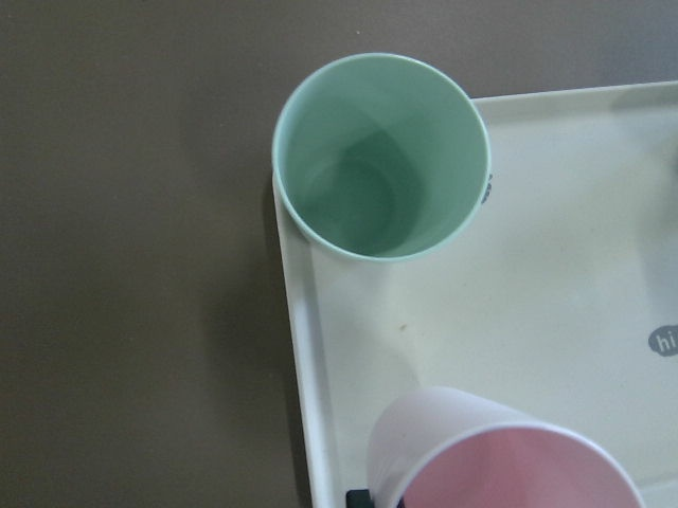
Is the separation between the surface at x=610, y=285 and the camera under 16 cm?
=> nope
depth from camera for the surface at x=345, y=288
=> 24.9 cm
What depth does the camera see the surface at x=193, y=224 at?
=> 24.5 cm
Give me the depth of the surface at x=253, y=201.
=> 25.0 cm
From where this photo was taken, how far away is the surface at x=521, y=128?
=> 27.2 cm
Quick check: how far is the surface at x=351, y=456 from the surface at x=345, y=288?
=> 8.2 cm
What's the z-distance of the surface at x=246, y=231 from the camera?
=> 24.8 cm
